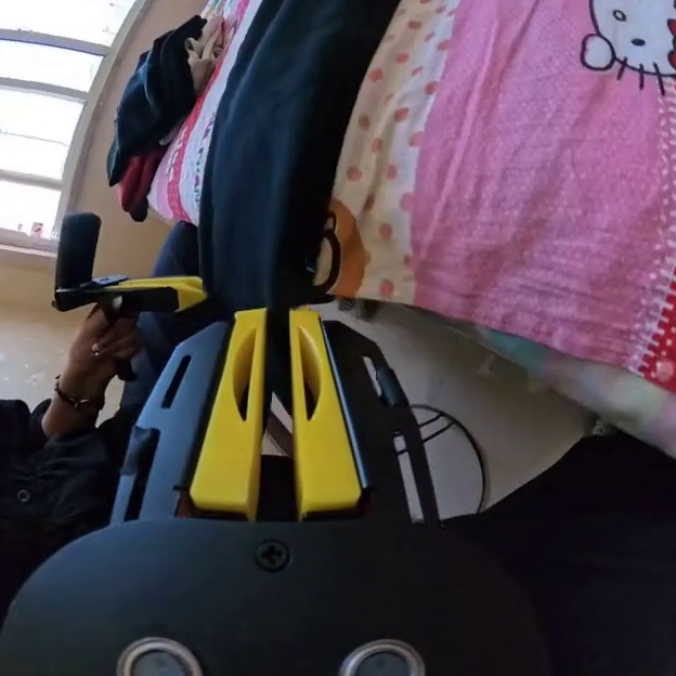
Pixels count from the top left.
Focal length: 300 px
Query: Estimate the distance from the camera to the spot at pixel (7, 230). Reply in plain English.
Result: The range from the camera to the spot at pixel (7, 230) is 33.8 inches.
Query: What depth would a depth sensor at the camera report for the spot at pixel (105, 239)? Reply in plain English.
Result: From where the picture was taken, the spot at pixel (105, 239) is about 47.2 inches away.
Query: From the camera, how far is the spot at pixel (129, 203)? Reply in plain English.
Result: The depth of the spot at pixel (129, 203) is 24.1 inches.
Query: Which is farther out, the spot at pixel (99, 126) or the spot at pixel (65, 322)? Reply in plain English.
Result: For the spot at pixel (99, 126) versus the spot at pixel (65, 322), the deeper object is the spot at pixel (65, 322).
Query: If I'm looking through this camera, how far away is the spot at pixel (5, 207)? Reply in plain English.
Result: In this image, the depth of the spot at pixel (5, 207) is roughly 33.0 inches.
